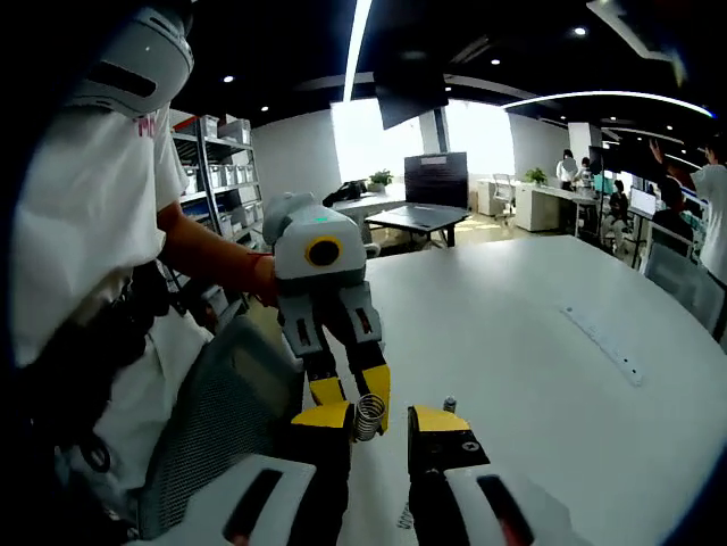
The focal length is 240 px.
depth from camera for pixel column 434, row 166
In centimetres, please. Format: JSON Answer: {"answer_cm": 87}
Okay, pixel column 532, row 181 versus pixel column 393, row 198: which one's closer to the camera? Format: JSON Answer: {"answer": "pixel column 393, row 198"}
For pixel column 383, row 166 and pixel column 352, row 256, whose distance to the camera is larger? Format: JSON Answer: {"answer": "pixel column 383, row 166"}
